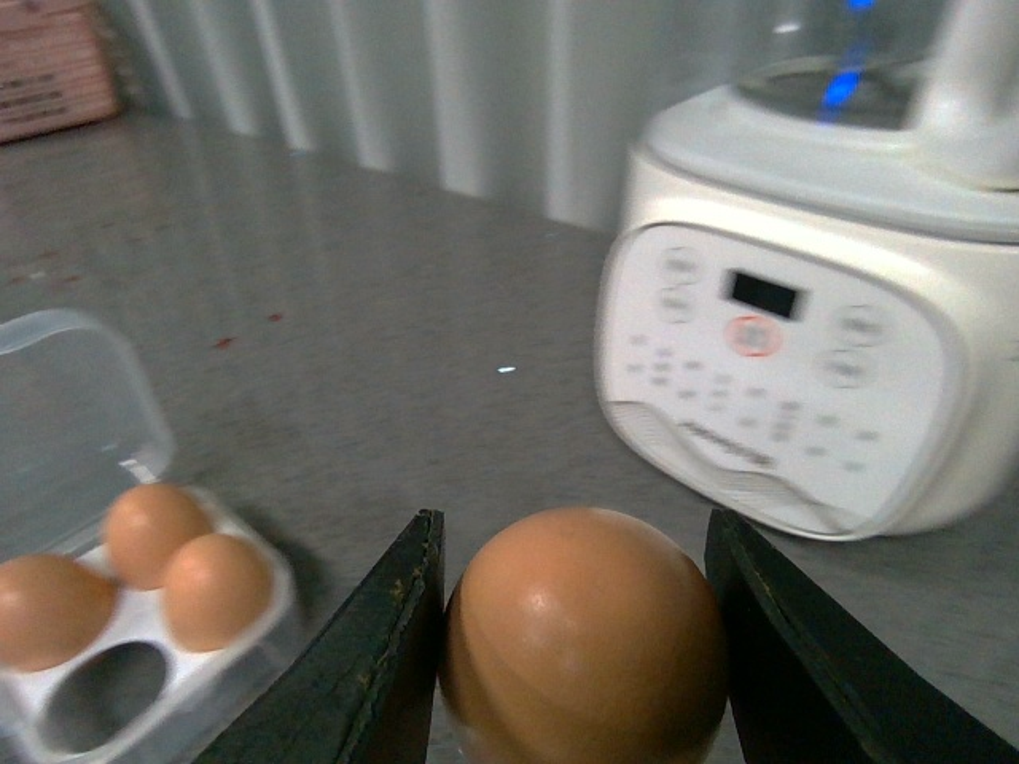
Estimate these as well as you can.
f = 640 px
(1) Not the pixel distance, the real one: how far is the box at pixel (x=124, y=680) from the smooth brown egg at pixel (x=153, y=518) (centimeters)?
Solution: 6.4
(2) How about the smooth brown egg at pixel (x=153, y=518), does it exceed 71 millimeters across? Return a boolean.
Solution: false
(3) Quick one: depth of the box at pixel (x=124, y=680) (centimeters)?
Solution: 25.2
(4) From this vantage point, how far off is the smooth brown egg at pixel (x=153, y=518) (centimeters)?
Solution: 26.7
